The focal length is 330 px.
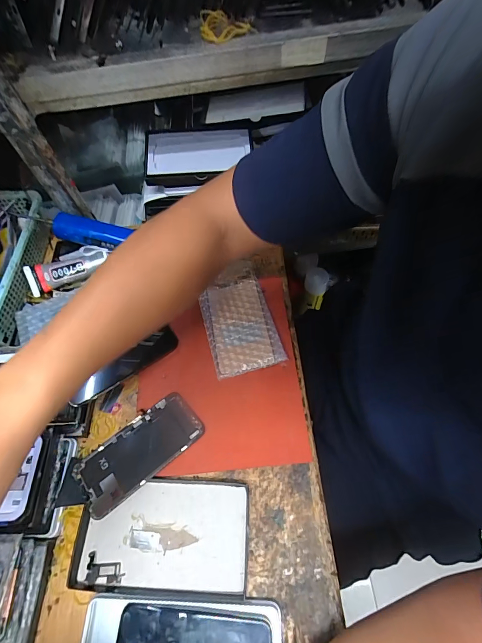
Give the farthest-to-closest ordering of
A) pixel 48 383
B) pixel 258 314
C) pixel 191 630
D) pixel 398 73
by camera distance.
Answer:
pixel 258 314 > pixel 191 630 > pixel 48 383 > pixel 398 73

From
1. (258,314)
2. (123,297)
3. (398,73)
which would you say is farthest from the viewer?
(258,314)

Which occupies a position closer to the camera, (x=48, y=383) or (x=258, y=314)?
(x=48, y=383)

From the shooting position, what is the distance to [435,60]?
0.19 meters

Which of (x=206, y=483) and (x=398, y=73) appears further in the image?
(x=206, y=483)

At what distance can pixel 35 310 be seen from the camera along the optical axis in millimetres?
441

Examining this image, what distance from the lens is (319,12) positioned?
0.35 meters

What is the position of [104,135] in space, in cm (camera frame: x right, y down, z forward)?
(-33.7, -45.7, 80.6)

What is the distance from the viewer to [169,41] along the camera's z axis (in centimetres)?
37.5

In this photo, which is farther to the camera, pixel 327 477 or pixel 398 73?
pixel 327 477

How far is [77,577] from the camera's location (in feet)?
1.07

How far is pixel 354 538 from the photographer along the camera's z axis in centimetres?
47.9

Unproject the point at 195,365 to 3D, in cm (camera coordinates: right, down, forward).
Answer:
(-5.9, 5.7, 42.5)

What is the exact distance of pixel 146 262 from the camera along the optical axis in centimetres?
27.3

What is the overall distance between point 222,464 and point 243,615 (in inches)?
5.18

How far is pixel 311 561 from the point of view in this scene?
32.2cm

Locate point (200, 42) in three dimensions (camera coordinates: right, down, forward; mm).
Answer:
(-44, -304, 357)

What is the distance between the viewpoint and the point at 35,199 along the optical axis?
1.661ft

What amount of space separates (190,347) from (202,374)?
4.2cm

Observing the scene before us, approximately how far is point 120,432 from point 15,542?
5.20 inches

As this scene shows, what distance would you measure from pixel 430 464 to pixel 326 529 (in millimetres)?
129

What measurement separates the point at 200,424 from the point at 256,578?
15.9 cm

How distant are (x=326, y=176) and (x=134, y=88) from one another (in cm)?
26.0
